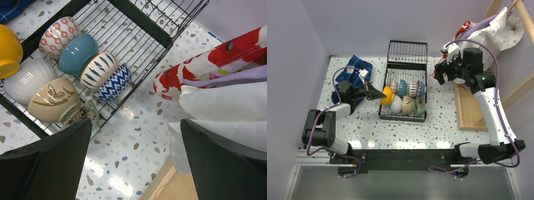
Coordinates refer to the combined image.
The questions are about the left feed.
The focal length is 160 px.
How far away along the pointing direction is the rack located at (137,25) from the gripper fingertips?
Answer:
~42.2 centimetres
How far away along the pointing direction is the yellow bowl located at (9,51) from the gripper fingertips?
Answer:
~17.1 centimetres
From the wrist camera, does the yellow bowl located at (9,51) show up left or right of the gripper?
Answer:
left
